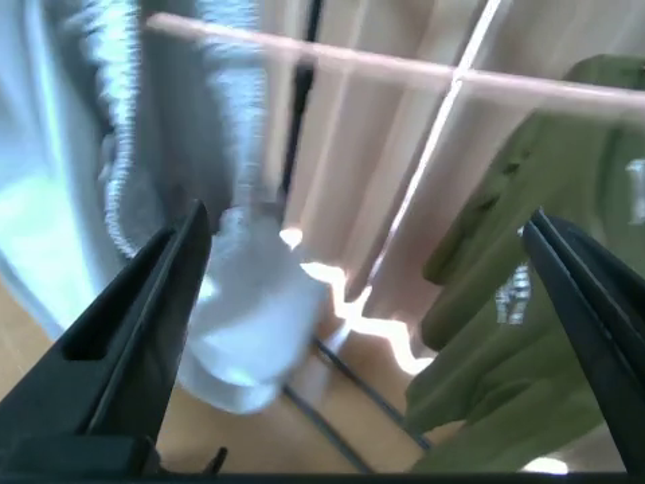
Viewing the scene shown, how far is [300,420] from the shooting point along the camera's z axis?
109.3cm

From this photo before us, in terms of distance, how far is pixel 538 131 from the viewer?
0.539 meters

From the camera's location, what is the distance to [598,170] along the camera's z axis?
0.415 metres

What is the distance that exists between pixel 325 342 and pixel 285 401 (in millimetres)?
191

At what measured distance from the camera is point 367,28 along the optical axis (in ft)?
2.599

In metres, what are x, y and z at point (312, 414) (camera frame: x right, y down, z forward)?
(-0.026, 0.435, 1.100)

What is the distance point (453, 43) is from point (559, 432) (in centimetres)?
61.1

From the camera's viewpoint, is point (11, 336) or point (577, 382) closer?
point (577, 382)

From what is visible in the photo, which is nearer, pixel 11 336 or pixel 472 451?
pixel 472 451

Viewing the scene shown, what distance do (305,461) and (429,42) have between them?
0.941m

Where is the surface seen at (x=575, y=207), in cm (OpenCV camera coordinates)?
(25.6, -3.5, 43.2)

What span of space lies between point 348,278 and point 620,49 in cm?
91.1

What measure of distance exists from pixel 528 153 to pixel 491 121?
19.8 centimetres

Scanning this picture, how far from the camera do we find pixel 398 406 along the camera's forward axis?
1135 millimetres

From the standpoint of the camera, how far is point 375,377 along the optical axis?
1.170 meters

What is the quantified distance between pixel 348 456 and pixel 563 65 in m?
0.936

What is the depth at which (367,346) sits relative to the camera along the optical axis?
1.219 meters

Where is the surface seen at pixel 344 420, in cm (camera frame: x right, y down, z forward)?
(5.6, 44.9, 109.9)

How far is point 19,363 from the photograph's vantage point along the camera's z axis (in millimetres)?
1091

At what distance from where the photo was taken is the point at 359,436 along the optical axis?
1079 millimetres
